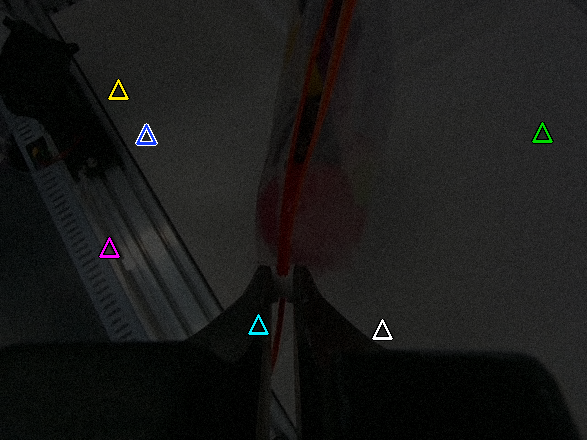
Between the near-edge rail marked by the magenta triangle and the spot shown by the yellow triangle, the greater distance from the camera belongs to the spot shown by the yellow triangle.
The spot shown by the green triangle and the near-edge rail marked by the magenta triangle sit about 609mm from each other.
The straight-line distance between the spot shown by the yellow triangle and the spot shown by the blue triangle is 98mm.
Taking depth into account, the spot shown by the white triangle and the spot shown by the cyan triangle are 369mm apart.
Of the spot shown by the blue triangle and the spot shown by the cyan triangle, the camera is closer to the spot shown by the cyan triangle.
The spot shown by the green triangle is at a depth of 495mm.
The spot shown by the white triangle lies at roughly 422mm from the camera.
